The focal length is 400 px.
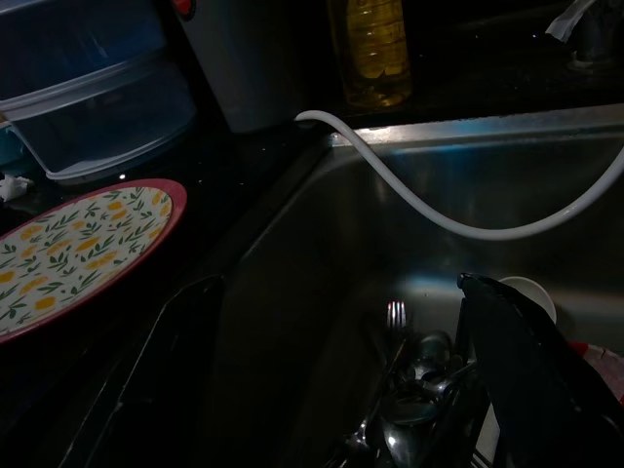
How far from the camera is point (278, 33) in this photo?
1.404 ft

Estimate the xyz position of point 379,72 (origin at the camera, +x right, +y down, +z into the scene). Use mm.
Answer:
(73, -163, 416)

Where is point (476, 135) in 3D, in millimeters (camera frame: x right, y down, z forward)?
(152, -84, 361)

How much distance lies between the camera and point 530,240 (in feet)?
1.233

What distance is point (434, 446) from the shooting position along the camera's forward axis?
0.327 meters

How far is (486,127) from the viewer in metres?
0.359

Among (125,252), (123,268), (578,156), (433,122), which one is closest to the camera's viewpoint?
(123,268)

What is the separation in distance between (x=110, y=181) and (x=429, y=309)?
0.407 meters

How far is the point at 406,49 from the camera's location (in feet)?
1.327

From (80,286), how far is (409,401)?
0.966 feet

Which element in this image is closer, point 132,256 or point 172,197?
point 132,256

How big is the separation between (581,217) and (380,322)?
219 mm

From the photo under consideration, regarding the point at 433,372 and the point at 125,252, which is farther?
the point at 433,372

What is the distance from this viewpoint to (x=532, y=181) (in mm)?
353

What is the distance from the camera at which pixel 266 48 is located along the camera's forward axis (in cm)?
42.5

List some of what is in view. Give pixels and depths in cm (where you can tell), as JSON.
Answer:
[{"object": "oil bottle", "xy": [376, 43], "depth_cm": 40.4}, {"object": "fork", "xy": [394, 317], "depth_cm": 44.5}, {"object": "white cup", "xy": [527, 291]}]

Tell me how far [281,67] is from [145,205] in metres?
0.218

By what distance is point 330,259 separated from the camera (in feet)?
1.363
